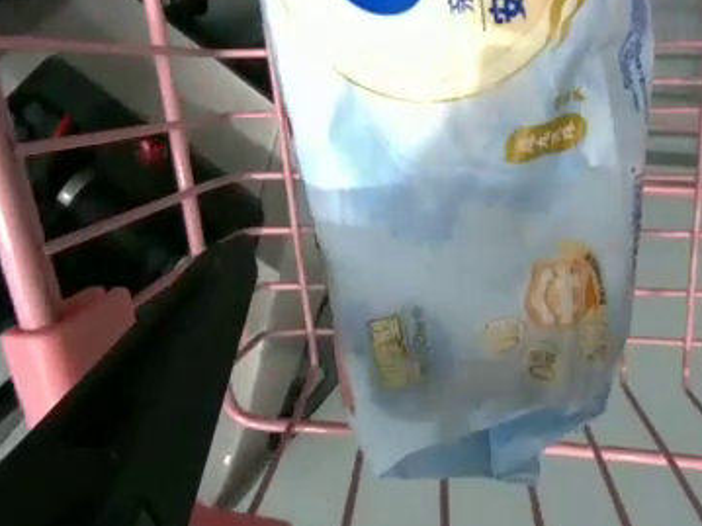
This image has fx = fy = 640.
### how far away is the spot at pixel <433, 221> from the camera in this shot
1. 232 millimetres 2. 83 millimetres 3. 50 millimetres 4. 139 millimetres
4.

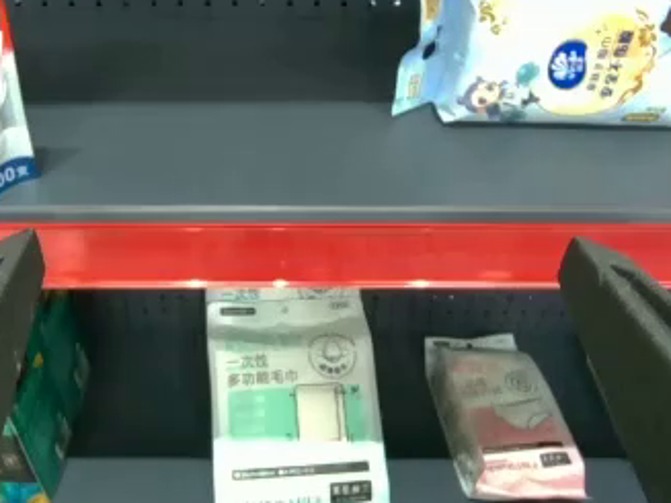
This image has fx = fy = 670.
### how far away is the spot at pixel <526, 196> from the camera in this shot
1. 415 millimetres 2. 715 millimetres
1.

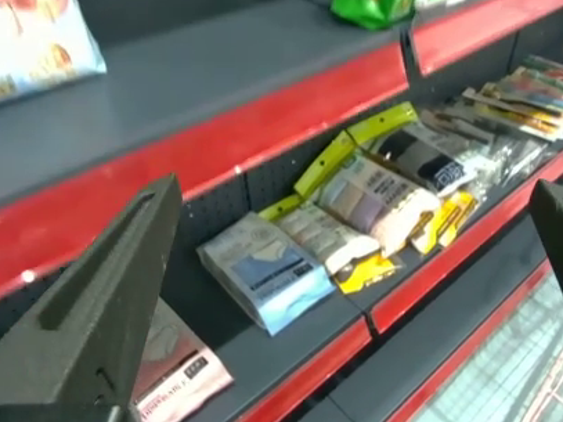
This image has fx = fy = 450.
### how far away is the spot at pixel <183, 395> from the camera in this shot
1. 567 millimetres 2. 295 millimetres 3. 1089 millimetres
1.

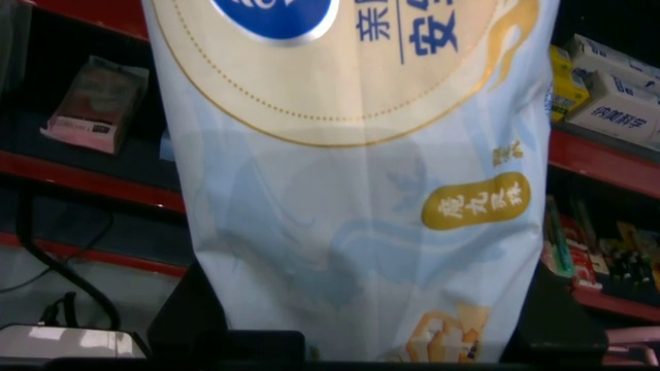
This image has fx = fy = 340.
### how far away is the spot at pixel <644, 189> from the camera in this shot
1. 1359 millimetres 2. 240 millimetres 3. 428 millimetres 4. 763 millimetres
3.

